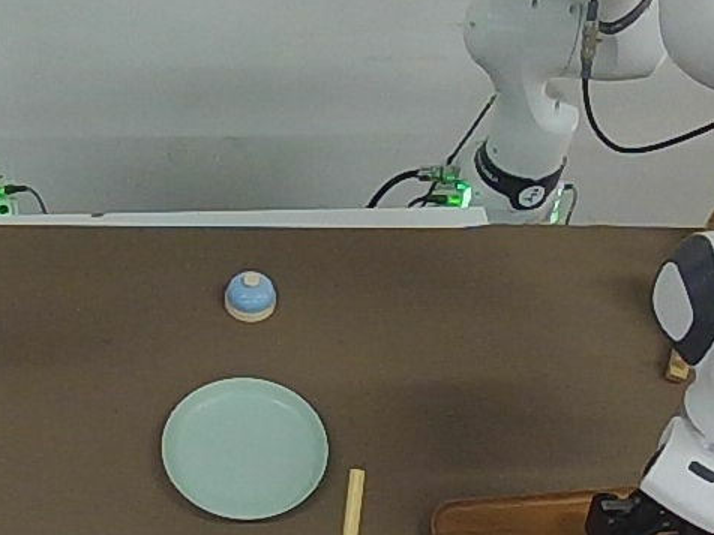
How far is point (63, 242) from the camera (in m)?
1.228
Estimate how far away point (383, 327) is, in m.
1.149
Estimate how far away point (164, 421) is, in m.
1.055
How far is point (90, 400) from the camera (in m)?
1.077
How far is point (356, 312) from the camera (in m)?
1.166
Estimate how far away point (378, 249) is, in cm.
122.8
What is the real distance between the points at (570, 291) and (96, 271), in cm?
61.0
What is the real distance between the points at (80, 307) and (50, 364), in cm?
9.7
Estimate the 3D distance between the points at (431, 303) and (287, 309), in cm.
18.5
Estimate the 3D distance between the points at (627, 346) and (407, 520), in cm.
38.6
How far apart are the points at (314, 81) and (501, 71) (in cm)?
67.6
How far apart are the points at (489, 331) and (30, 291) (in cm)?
57.9
